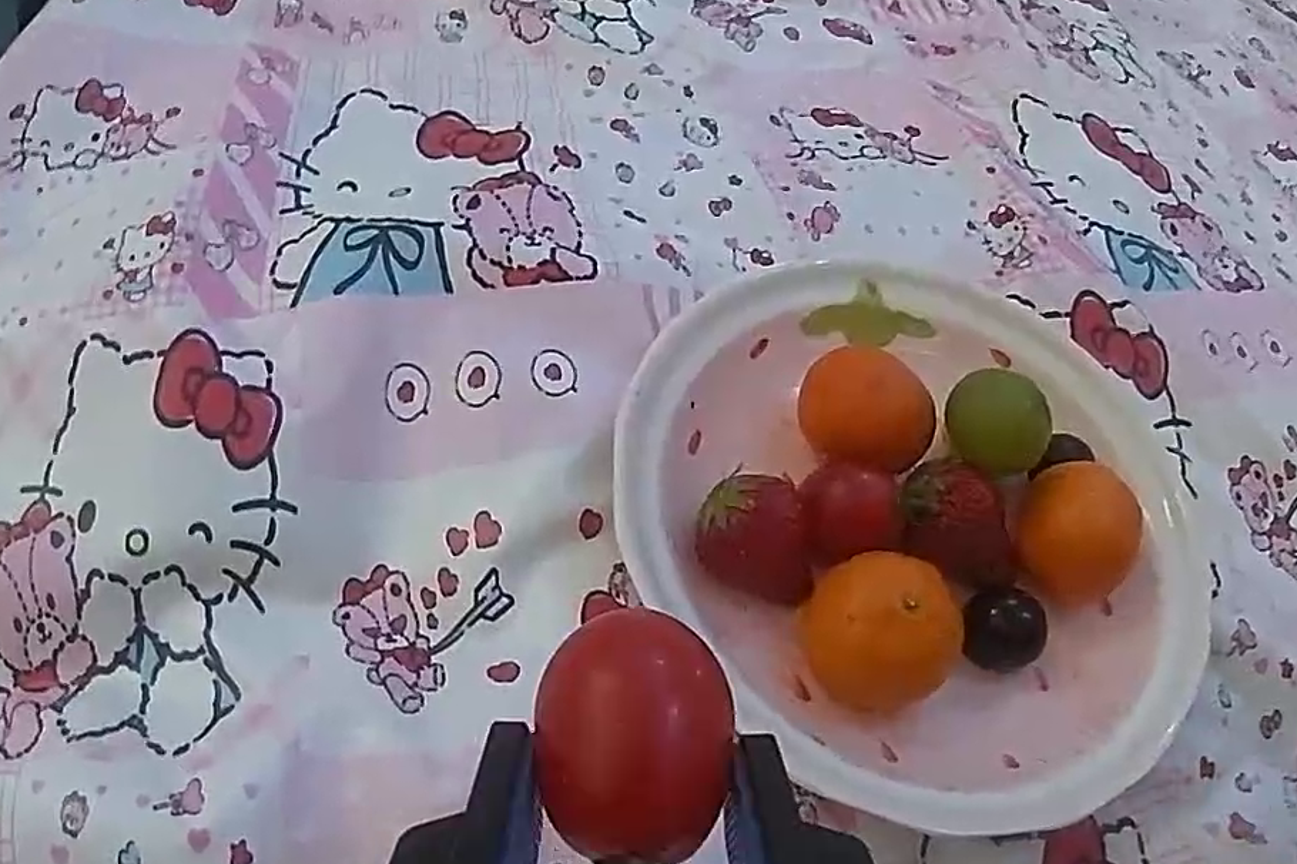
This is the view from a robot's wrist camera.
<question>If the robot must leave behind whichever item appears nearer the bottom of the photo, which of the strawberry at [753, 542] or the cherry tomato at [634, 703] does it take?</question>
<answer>the strawberry</answer>
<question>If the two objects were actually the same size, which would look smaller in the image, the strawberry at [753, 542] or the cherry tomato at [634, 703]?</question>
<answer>the strawberry</answer>
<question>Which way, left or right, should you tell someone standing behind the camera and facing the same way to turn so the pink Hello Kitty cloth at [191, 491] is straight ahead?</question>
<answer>left</answer>
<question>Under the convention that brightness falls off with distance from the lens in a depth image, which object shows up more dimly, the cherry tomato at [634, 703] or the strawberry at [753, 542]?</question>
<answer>the strawberry</answer>
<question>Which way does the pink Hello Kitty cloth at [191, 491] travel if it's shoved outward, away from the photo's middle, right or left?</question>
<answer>left</answer>
